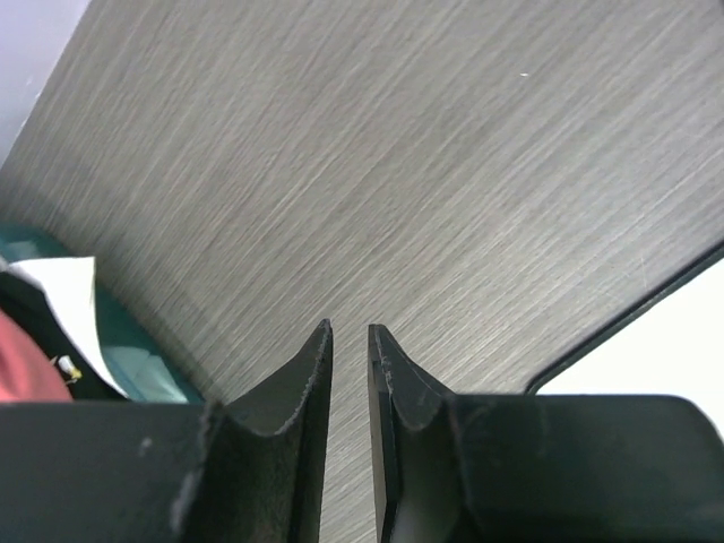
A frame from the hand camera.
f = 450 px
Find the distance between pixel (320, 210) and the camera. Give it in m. 0.304 metres
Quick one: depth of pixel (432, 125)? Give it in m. 0.272 metres
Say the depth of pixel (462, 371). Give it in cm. 30.0 centimetres
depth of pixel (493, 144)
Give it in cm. 26.5 centimetres
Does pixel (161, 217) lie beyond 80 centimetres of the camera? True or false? false
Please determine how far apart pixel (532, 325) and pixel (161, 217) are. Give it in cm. 28.1 centimetres
